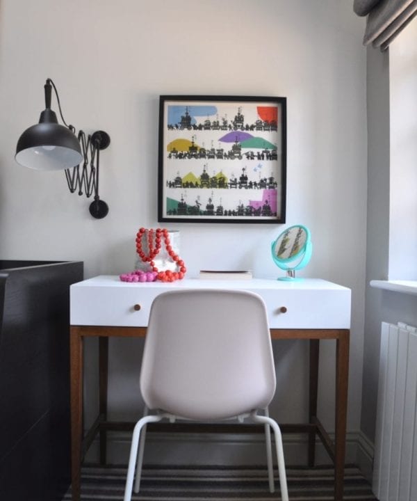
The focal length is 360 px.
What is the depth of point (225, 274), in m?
1.547
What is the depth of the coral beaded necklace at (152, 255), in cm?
152.1
